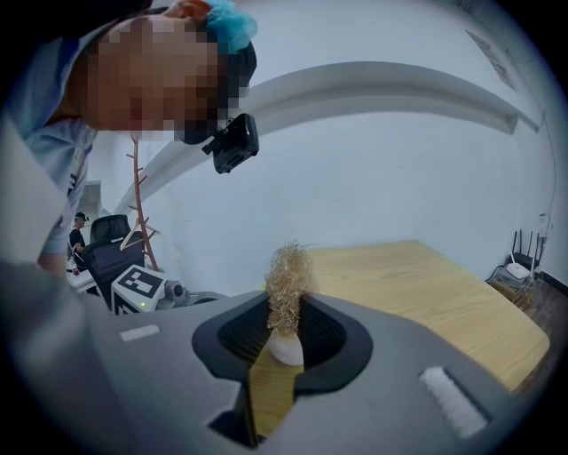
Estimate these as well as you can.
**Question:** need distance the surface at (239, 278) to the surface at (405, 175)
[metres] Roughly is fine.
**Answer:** 1.04 metres

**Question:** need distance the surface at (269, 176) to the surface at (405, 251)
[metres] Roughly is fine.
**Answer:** 0.66 metres

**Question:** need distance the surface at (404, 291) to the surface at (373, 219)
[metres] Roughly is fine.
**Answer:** 0.36 metres

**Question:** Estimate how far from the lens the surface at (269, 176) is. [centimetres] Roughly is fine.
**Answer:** 60 centimetres

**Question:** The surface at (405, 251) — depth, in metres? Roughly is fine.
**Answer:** 0.40 metres

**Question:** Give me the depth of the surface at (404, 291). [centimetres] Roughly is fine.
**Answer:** 23 centimetres

